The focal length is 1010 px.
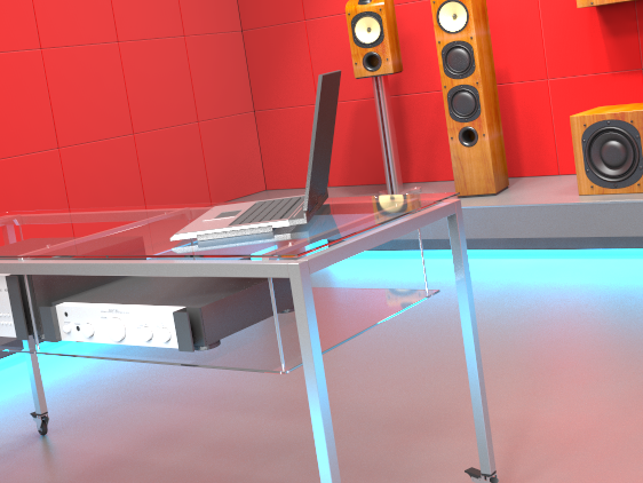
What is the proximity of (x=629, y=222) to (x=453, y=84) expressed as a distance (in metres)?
1.13

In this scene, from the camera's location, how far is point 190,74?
589 centimetres

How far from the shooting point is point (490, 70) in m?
4.85

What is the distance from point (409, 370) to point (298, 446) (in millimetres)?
607

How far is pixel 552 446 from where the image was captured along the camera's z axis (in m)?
2.48

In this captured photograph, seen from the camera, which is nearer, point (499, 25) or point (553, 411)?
point (553, 411)

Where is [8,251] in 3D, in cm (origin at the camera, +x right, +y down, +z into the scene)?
(-67, 2, 224)

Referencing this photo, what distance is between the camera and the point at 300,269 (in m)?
1.70

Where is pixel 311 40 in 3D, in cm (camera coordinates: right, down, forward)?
(-6, -118, 593)

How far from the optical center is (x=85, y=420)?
326 cm

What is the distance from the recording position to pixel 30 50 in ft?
16.5

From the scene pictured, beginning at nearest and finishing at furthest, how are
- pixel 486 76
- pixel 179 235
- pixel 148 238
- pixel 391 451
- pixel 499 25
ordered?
1. pixel 179 235
2. pixel 148 238
3. pixel 391 451
4. pixel 486 76
5. pixel 499 25

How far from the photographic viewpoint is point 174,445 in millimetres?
2913

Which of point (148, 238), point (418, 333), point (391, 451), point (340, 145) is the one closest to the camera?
point (148, 238)

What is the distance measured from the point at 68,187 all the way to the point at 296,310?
147 inches

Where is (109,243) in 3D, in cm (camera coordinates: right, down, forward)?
(-44, 0, 214)

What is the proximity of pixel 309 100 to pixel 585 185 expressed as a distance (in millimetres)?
2108

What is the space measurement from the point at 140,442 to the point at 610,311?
64.8 inches

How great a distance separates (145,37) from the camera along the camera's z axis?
5618mm

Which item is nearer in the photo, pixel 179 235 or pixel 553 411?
pixel 179 235

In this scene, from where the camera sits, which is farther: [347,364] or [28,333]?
[347,364]

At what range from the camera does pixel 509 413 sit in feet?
8.97

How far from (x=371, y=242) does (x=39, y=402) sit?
165 cm
